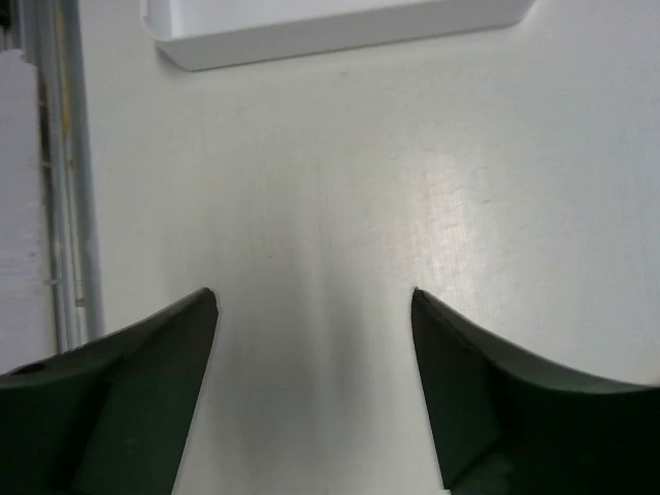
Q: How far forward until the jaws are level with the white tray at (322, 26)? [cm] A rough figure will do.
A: 20 centimeters
